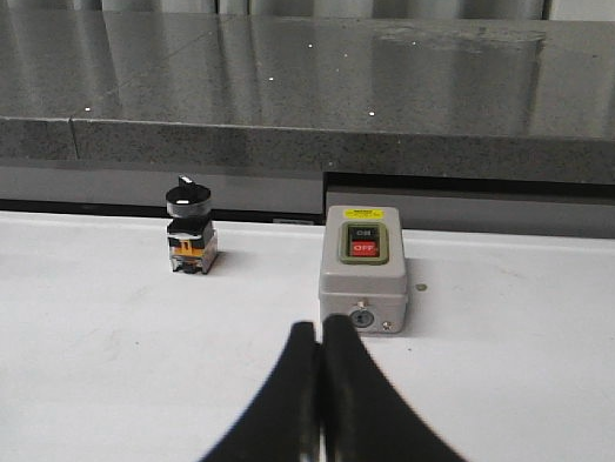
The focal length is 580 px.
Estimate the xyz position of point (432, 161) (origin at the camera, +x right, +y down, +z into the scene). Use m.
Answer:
(0.106, -0.059, 0.489)

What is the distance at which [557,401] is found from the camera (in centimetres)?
34.9

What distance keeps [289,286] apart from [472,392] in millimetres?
160

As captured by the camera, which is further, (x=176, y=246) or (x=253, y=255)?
(x=253, y=255)

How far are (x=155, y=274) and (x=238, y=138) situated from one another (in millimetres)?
134

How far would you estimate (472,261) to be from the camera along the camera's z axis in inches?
19.08

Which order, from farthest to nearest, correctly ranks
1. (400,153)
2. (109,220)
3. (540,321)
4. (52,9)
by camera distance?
(52,9) > (109,220) > (400,153) > (540,321)

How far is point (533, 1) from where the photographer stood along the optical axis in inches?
41.15

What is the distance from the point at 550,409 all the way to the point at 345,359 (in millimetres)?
295

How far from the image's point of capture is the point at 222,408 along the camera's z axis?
34.6cm

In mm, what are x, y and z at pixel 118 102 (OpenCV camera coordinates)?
(-181, -123, 554)

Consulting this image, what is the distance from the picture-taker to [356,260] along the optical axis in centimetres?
38.7

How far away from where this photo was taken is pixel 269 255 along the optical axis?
1.620ft

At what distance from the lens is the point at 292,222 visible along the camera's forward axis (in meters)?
0.55

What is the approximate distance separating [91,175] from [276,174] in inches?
6.94

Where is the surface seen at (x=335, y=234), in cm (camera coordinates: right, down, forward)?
(2.1, 0.3, 42.4)

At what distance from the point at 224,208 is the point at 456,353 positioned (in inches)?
10.44

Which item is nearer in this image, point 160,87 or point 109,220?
point 109,220

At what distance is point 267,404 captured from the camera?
82 mm

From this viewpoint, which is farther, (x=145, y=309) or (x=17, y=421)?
(x=145, y=309)

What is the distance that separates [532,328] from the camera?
408mm

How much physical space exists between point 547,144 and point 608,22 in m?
0.71

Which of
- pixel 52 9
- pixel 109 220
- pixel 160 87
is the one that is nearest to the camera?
pixel 109 220
